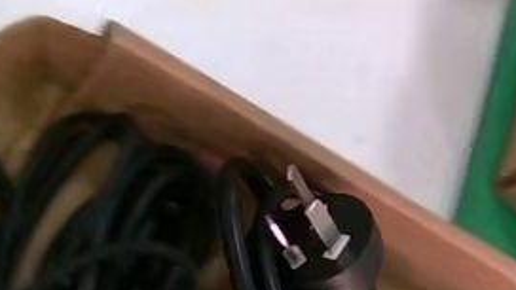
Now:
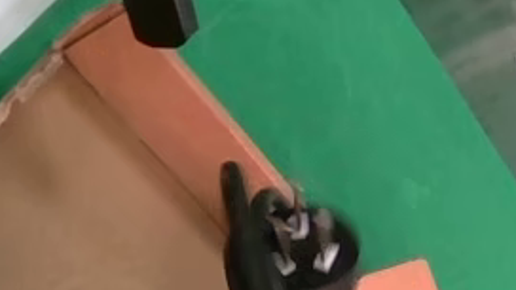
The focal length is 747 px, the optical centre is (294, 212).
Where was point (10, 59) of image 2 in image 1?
out of view
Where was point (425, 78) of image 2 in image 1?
out of view
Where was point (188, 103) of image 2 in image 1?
out of view
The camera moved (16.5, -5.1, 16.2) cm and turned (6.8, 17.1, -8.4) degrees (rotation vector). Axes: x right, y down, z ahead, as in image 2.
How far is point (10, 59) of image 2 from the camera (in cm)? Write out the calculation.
Same point in image 1: out of view, so can't triangulate
Estimated depth: about 33.9 cm
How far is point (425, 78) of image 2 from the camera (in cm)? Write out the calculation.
Same point in image 1: out of view, so can't triangulate
Estimated depth: about 62.5 cm
